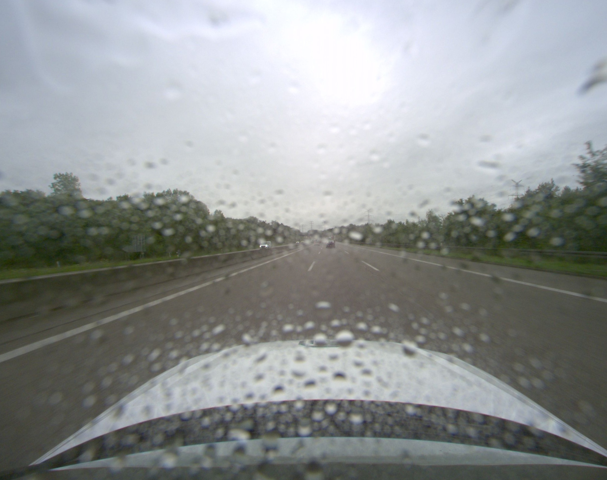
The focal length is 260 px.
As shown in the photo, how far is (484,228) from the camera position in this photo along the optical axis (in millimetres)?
24821

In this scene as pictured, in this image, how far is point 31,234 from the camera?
41242 millimetres

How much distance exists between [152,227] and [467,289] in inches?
2446

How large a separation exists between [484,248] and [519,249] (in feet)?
12.3

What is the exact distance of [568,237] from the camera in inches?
637

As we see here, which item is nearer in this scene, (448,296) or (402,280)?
(448,296)

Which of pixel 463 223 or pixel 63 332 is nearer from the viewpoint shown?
pixel 63 332

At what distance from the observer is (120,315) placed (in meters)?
5.86

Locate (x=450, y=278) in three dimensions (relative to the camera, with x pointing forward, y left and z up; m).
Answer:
(9.73, -5.63, -1.44)

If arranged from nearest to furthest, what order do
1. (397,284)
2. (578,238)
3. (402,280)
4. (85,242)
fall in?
(397,284) → (402,280) → (578,238) → (85,242)

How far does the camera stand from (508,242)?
65.6 ft

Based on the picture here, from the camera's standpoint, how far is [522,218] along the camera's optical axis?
20473 mm

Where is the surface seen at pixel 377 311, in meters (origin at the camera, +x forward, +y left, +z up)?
(5.55, -1.61, -1.51)

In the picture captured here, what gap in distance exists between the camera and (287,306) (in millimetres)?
6205

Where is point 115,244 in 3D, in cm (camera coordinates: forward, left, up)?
(4789, 3281, -71)

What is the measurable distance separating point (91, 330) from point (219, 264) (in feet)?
38.8

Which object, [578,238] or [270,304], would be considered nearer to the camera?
[270,304]

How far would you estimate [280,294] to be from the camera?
25.1 ft

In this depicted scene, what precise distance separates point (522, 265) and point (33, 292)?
18130mm

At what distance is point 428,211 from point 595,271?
94.0 ft

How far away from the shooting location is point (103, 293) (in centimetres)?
812

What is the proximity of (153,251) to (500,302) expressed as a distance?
58.9 m

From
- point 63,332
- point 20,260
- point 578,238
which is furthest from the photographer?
point 20,260
